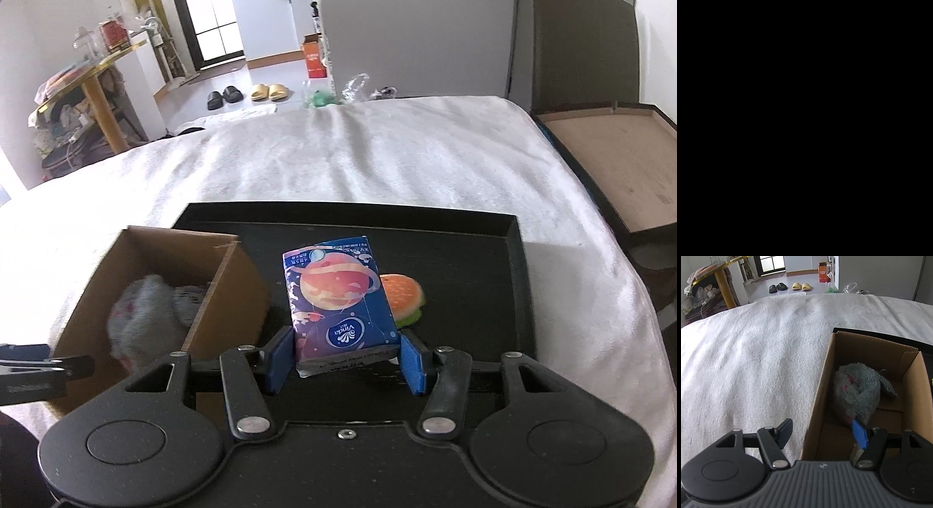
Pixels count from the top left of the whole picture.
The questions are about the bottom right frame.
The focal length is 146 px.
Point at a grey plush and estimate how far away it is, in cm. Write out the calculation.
Pixel: (856, 393)
Edges: (835, 412), (878, 372)
Apparent size = √((878 - 835)² + (412 - 372)²) = 59 px
Real size ≈ 8.1 cm
Distance = focal length × real size / apparent size = 146 × 8.1 / 59 = 20.0 cm
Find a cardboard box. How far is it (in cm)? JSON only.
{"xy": [920, 393], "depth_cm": 17.3}
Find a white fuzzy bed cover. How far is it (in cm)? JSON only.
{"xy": [756, 366], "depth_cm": 31.1}
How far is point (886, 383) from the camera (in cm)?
20.7
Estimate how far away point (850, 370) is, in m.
0.21
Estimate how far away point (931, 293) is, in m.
0.88
